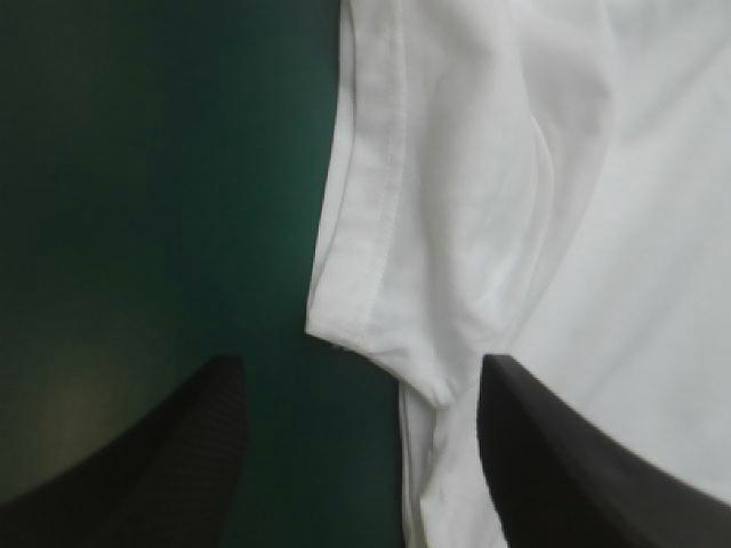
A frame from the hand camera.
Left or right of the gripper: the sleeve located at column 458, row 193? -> Looks like right.
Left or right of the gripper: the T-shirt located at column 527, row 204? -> Looks like right.
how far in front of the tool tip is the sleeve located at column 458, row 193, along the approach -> 10.6 cm or so.
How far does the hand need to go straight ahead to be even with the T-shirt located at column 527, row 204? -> 11.5 cm.
